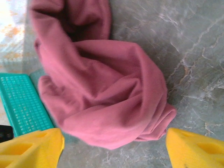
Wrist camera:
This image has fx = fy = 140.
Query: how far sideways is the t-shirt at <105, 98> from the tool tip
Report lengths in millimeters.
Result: Left 8 mm.
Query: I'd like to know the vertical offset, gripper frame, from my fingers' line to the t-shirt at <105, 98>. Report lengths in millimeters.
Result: Up 5 mm.
